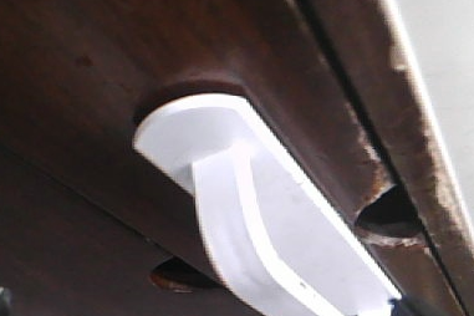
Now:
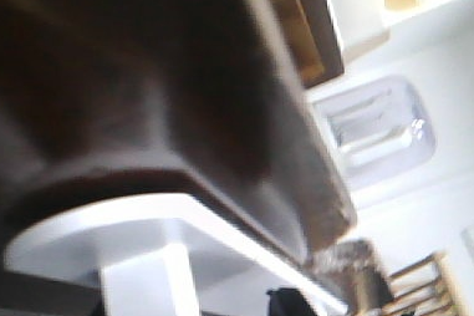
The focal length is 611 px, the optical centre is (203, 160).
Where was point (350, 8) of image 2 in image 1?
out of view
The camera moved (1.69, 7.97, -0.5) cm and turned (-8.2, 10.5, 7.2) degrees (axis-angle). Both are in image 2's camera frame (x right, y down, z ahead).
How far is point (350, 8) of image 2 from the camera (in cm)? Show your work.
Same point in image 1: out of view, so can't triangulate
Depth ≈ 33.3 cm
